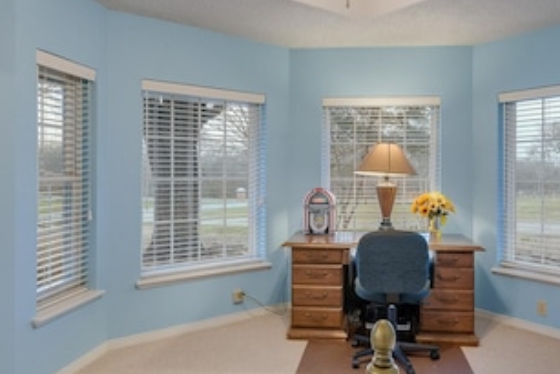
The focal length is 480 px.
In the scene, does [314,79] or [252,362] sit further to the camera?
[314,79]

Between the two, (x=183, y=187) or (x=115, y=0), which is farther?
(x=183, y=187)

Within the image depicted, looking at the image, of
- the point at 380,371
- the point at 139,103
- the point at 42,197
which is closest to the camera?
the point at 380,371

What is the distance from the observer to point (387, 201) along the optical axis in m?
3.87

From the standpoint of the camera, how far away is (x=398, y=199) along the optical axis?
4402mm

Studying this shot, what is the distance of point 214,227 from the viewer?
4257 millimetres

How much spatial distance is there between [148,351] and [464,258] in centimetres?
243

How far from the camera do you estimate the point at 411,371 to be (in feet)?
10.0

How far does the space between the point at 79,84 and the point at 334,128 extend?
215 cm

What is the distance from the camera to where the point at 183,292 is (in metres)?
4.01

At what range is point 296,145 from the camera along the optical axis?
450 centimetres

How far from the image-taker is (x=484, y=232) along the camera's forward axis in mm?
4138

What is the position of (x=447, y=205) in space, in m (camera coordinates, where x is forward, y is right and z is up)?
(3.82, 1.38, -0.14)

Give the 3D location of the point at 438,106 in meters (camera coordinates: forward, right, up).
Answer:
(4.26, 1.47, 0.74)

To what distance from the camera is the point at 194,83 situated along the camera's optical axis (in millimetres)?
4008

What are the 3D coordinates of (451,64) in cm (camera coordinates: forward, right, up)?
(421, 158, 112)

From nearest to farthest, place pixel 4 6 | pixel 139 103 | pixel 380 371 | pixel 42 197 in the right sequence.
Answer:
pixel 380 371 → pixel 4 6 → pixel 42 197 → pixel 139 103

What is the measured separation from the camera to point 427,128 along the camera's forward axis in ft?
14.1

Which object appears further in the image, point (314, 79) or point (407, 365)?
point (314, 79)

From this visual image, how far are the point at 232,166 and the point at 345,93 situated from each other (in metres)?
1.23

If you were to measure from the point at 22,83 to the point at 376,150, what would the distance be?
2.47m

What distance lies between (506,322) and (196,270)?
2.63 meters

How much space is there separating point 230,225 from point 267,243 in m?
0.38
